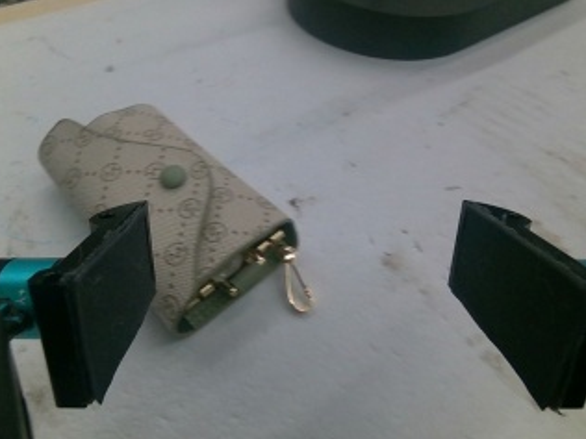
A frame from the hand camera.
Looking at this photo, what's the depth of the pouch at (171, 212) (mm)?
about 143 mm

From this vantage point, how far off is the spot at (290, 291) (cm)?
about 16.1 cm

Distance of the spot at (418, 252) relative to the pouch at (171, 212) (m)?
about 0.106 m

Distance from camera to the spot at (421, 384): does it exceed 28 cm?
no

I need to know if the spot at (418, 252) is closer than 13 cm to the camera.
no

